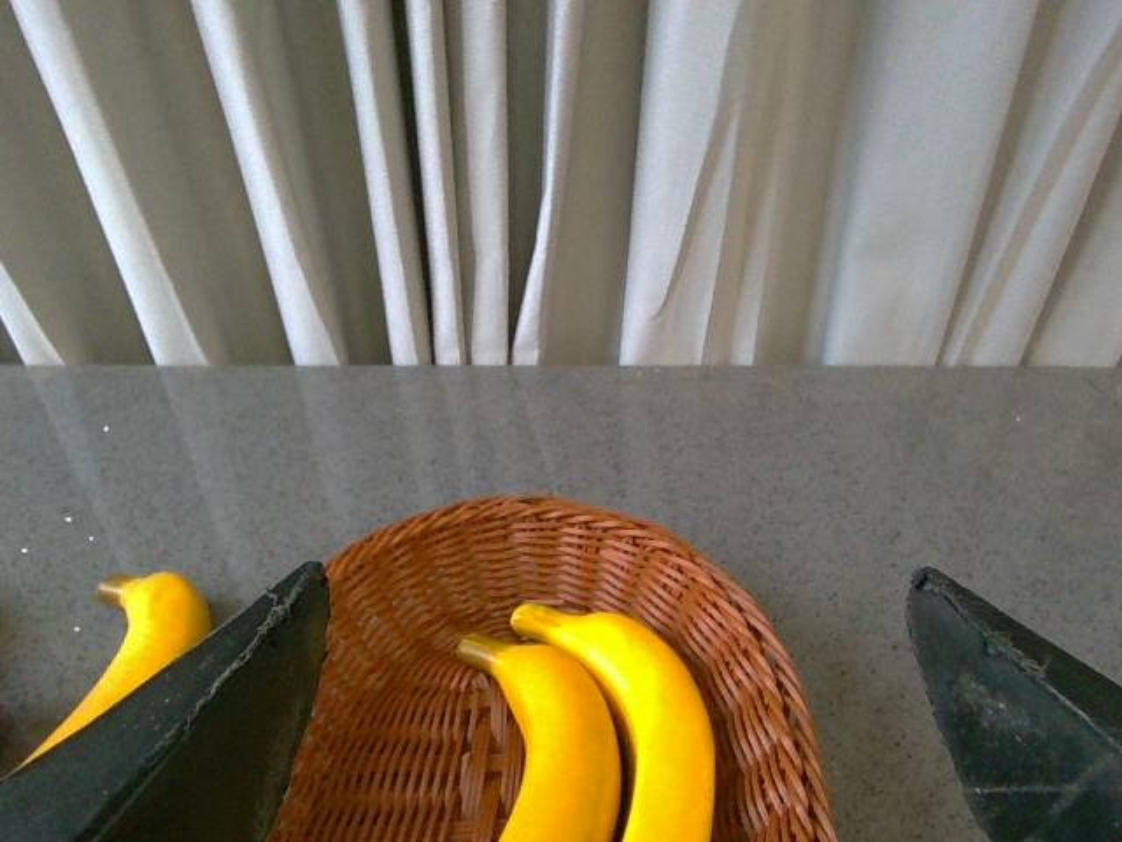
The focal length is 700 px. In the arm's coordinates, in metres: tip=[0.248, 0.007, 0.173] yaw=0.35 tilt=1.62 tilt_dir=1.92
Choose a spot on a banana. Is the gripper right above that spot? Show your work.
Banana: pixel (567, 802)
Going straight down, the gripper lands: below the picture
Error right in the picture ≈ -0.012 m
Error up in the picture ≈ 0.084 m
Picture right, in the arm's axes = (cos(yaw), sin(yaw)) = (cos(0.35), sin(0.35)) = (0.939, 0.343)
Picture up, in the arm's axes = (-sin(yaw), cos(yaw)) = (-0.343, 0.939)
Move = error right × picture right + error up × picture up = -0.012 × (0.939, 0.343) + 0.084 × (-0.343, 0.939) = (-0.040, 0.075) m
Target = tip + move = (0.248, 0.007) + (-0.040, 0.075) = (0.208, 0.082) m
Distance to move = √((-0.040)² + 0.075²) = 0.085 m
Lined up (within 0.02 m)? 0.085 ≥ 0.02, so no
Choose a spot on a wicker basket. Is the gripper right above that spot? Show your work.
Wicker basket: pixel (411, 749)
Going straight down, the gripper lands: below the picture
Error right in the picture ≈ -0.085 m
Error up in the picture ≈ 0.140 m
Picture right, in the arm's axes = (cos(yaw), sin(yaw)) = (cos(0.35), sin(0.35)) = (0.939, 0.343)
Picture up, in the arm's axes = (-sin(yaw), cos(yaw)) = (-0.343, 0.939)
Move = error right × picture right + error up × picture up = -0.085 × (0.939, 0.343) + 0.140 × (-0.343, 0.939) = (-0.128, 0.102) m
Target = tip + move = (0.248, 0.007) + (-0.128, 0.102) = (0.120, 0.109) m
Distance to move = √((-0.128)² + 0.102²) = 0.164 m
Lined up (within 0.02 m)? 0.164 ≥ 0.02, so no
